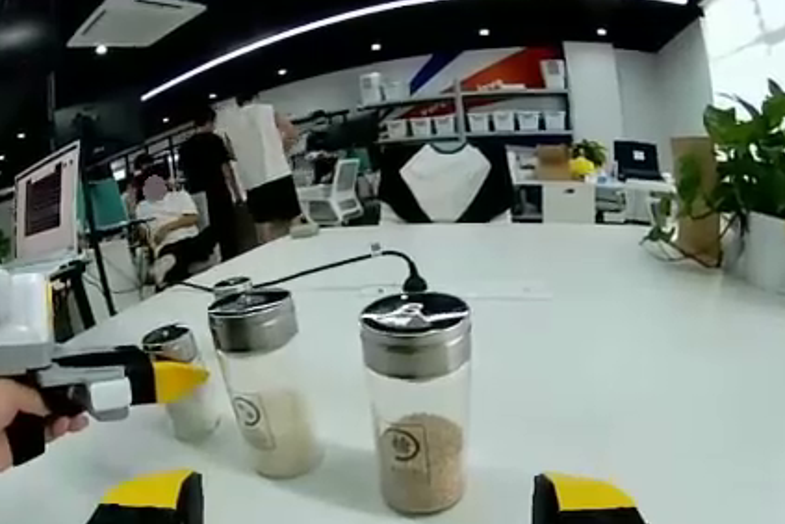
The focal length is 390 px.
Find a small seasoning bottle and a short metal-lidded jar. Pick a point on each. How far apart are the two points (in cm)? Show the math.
Small seasoning bottle: at (195, 419), depth ≈ 28.5 cm
Short metal-lidded jar: at (414, 331), depth ≈ 16.6 cm
Gap across the image ≈ 17.7 cm
Depth gap = 28.5 − 16.6 = 11.9 cm
Total distance = √(gap across the image² + depth gap²) = √(17.7² + 11.9²) = 21.3 cm
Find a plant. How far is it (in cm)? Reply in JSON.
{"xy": [587, 149], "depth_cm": 249.5}
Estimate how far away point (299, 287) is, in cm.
66.7
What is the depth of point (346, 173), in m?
3.242
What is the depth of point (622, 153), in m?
2.408
